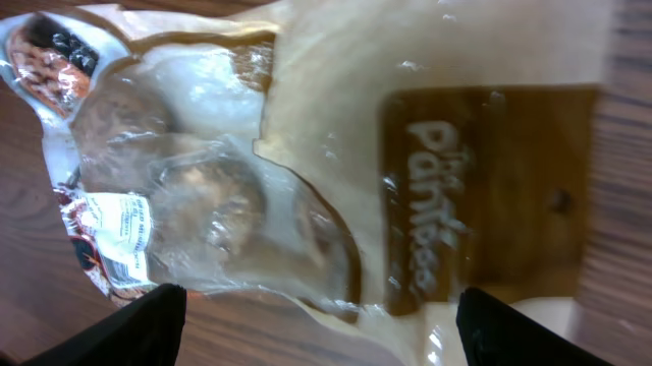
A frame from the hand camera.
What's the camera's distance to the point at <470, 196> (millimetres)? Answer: 114
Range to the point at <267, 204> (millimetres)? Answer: 131
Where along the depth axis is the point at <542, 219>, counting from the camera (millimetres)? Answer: 108
